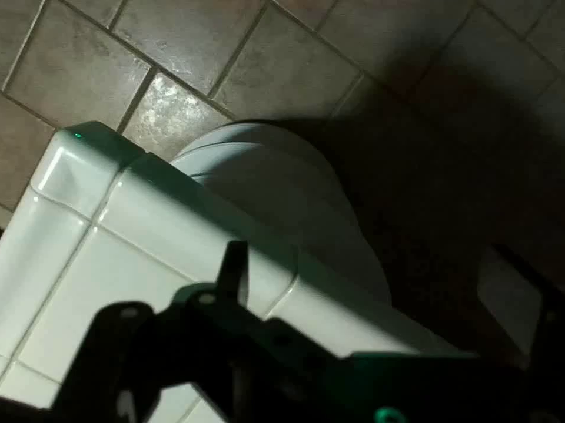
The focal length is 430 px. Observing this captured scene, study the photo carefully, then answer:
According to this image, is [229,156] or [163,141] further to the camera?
[163,141]

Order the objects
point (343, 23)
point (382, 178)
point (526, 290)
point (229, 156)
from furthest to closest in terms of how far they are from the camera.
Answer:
point (382, 178) → point (343, 23) → point (229, 156) → point (526, 290)

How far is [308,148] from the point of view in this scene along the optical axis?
1.081 metres

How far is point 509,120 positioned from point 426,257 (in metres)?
0.457

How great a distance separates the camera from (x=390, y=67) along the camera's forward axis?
1152mm

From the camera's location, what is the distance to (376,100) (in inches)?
46.45

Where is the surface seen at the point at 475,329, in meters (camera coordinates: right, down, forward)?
(0.636, 0.391, 1.422)

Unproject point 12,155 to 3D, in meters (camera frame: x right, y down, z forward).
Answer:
(-0.768, -0.160, 1.227)

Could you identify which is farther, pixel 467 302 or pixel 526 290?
pixel 467 302

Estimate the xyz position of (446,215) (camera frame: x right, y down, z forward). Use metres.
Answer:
(0.490, 0.013, 1.289)

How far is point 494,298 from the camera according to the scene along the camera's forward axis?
0.151 meters

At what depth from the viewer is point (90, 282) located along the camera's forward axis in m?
0.347

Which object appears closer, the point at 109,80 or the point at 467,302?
the point at 109,80

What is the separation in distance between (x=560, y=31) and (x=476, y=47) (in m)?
0.216

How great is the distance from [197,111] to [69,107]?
352 mm

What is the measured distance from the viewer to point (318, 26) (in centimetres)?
112.0

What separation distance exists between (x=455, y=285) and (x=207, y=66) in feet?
3.260

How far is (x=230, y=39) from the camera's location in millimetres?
1131

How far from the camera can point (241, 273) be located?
0.133 m

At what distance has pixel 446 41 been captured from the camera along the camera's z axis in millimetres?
1131

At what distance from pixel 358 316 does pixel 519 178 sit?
1.103 metres

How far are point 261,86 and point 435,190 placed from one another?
0.582 meters

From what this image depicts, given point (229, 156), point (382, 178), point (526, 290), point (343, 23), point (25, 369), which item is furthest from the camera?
point (382, 178)
